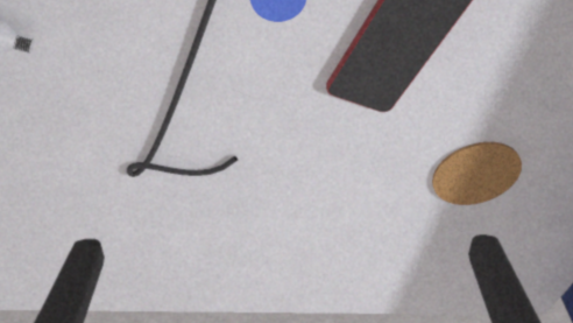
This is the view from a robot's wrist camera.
Question: So how far away from us is the surface at (x=267, y=86) in this picture? Give it in centimeters. No need to be exact. Just the number.
Answer: 50

Question: How much is the distance from the surface at (x=285, y=107) to the coaster at pixel (x=476, y=173)? Give it in centimeters. No need to be exact. Just the number.
Answer: 22

Question: How far does the bulb at pixel (x=0, y=37) sit from the phone at pixel (x=401, y=33)? Give it in centimeters. No need to be exact. Just the number.
Answer: 31

Question: Is the gap between the camera and the phone at pixel (x=401, y=33) smaller than 32 centimeters?
Answer: No

